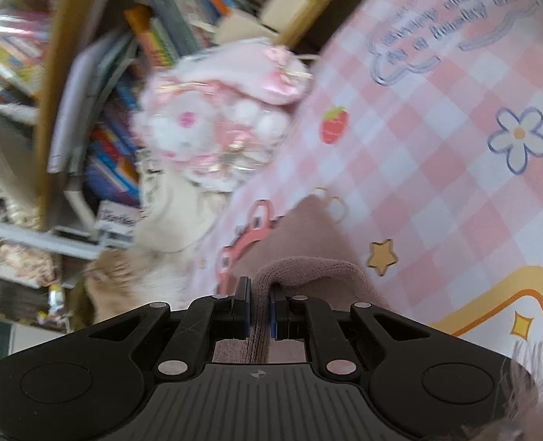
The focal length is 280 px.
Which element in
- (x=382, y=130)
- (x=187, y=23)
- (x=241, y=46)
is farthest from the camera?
(x=187, y=23)

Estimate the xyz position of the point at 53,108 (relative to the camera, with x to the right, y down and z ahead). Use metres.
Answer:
(-0.335, -0.174, 0.324)

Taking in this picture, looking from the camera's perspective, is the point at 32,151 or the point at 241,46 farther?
the point at 32,151

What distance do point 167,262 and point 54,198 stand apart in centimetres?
35.2

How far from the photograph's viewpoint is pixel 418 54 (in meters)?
0.184

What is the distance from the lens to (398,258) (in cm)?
17.9

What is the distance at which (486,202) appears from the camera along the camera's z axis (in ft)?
0.435

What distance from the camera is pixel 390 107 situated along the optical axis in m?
0.206

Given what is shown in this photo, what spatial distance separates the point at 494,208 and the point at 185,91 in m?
0.290

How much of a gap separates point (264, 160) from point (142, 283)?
1.040 ft

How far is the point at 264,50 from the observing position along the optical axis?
10.78 inches

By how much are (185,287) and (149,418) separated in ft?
1.582

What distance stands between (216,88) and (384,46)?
174 mm

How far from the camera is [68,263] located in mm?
868

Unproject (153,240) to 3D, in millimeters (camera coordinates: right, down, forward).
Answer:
(-234, 40, 534)

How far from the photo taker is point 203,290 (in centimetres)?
44.0

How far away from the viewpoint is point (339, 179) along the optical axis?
9.56 inches

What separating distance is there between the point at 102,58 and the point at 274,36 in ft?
0.753

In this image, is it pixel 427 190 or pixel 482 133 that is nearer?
pixel 482 133

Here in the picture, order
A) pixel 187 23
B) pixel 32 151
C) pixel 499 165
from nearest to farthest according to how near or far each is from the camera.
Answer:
pixel 499 165
pixel 187 23
pixel 32 151

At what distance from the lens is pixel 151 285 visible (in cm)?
47.9

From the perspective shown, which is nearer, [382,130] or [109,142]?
[382,130]

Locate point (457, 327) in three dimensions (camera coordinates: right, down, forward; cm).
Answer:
(10.8, 6.1, 13.2)
